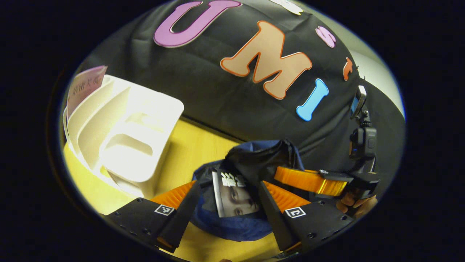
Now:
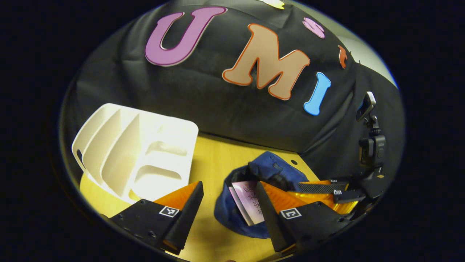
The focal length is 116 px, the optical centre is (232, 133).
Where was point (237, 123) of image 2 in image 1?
[225, 113]
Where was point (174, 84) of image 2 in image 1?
[172, 66]
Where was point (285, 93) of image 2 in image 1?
[280, 92]
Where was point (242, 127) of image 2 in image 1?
[230, 118]
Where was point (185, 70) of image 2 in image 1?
[186, 53]
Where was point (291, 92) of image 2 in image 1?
[286, 92]
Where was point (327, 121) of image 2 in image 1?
[318, 129]
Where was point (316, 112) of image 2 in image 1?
[308, 118]
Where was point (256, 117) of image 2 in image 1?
[246, 111]
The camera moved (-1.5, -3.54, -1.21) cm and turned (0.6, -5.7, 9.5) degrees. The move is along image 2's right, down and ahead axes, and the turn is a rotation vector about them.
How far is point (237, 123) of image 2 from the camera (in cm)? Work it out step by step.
Match in image 1: (225, 113)
Lens distortion: small
Corrected for the turn = (225, 113) rotated by (-0.6, 5.7, -9.5) degrees = (233, 115)
Disparity in y = 115 − 123 = -8 px, too small to triangulate
Estimated depth ≈ 49.2 cm
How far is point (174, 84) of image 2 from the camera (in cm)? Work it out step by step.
Match in image 1: (172, 66)
Lens distortion: too large to triangulate
Estimated depth ≈ 33.8 cm
